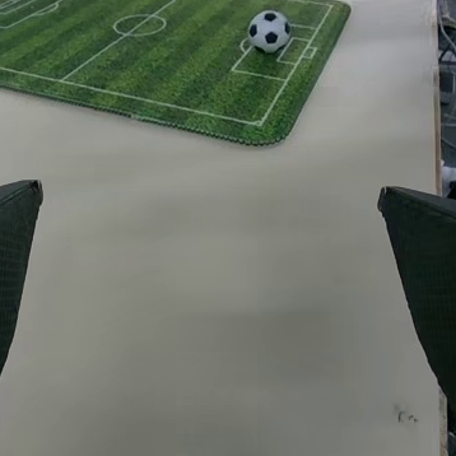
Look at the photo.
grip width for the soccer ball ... 2.2 cm
